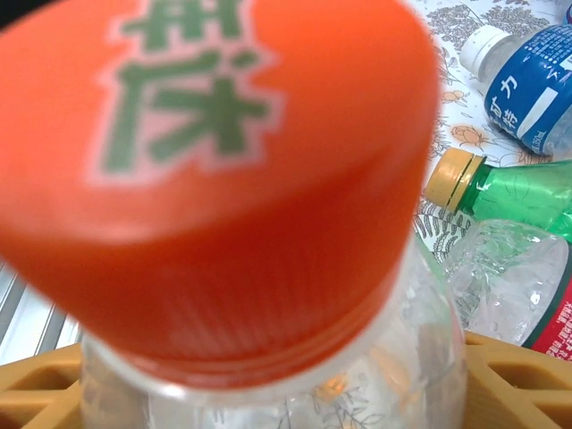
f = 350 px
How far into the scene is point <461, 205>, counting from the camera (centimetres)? 16.9 centimetres
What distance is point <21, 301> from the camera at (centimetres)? 18.8 centimetres
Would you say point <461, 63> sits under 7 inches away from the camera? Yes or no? No
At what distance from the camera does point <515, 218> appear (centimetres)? 15.1 centimetres
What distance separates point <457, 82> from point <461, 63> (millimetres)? 27 millimetres
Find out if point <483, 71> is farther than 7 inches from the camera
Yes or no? Yes
